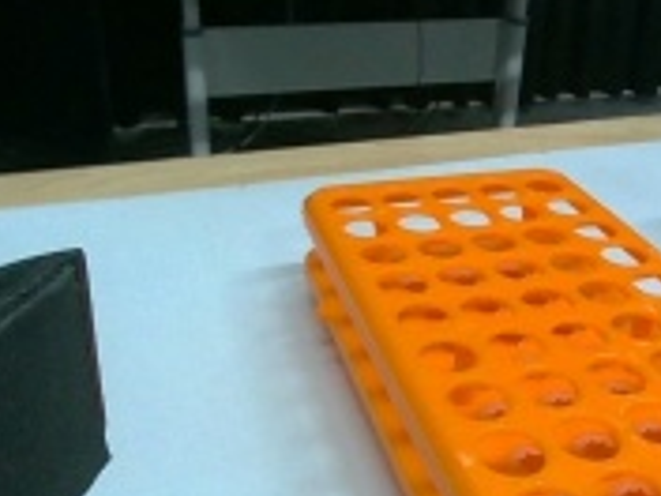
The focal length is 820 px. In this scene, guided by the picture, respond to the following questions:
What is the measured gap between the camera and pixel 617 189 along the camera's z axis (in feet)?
1.575

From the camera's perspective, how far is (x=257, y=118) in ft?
7.644

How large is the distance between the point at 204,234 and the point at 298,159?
0.156m

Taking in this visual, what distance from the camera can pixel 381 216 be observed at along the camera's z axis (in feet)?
1.103

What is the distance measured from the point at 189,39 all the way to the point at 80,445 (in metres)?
1.724

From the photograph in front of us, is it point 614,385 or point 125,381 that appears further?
point 125,381

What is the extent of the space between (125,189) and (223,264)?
14.6 cm

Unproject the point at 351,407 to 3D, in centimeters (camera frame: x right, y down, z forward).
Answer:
(0.8, 5.9, 30.1)

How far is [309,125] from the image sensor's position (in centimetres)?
232.3

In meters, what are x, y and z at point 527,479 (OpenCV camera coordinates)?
(0.050, 0.058, 0.201)

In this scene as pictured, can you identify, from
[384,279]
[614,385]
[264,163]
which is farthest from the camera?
[264,163]

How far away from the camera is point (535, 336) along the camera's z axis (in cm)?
25.7

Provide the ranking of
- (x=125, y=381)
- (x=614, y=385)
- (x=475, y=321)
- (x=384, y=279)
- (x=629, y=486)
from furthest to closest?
(x=125, y=381) > (x=384, y=279) > (x=475, y=321) > (x=614, y=385) > (x=629, y=486)

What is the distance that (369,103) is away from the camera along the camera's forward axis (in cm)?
244.0

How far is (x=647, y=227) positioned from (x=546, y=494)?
27.8cm

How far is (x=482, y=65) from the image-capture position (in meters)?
1.990

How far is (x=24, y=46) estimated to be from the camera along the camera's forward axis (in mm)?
1768

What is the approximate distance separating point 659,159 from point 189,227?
30.9 cm

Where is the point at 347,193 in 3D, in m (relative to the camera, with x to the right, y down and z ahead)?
(0.008, -0.023, 0.352)

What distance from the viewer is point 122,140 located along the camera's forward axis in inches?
86.56

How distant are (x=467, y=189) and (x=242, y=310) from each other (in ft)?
0.368

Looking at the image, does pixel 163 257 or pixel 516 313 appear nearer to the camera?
pixel 516 313

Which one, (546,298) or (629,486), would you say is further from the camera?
(546,298)
